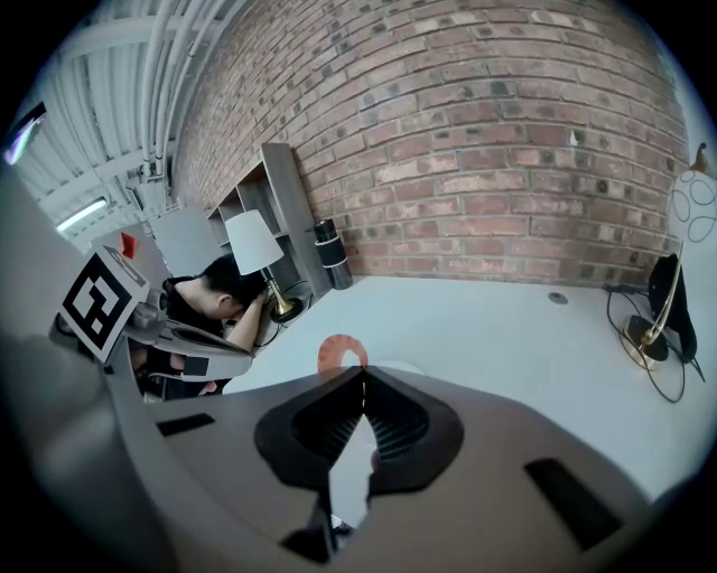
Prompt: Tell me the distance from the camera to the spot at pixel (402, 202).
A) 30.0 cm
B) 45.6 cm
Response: B)

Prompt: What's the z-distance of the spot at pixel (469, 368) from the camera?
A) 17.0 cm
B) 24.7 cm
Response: B)

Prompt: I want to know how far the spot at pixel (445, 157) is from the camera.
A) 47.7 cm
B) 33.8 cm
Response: B)

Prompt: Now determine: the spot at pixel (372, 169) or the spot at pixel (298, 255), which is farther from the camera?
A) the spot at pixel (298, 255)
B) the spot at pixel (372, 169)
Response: A)

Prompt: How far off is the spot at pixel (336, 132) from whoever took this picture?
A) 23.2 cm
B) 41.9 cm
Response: B)

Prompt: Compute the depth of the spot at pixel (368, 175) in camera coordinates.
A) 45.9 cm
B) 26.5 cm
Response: A)

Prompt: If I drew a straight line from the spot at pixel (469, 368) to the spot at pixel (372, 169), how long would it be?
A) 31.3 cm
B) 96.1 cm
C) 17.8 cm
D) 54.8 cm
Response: D)

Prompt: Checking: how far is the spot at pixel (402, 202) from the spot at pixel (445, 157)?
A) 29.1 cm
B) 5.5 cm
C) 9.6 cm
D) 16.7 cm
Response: D)

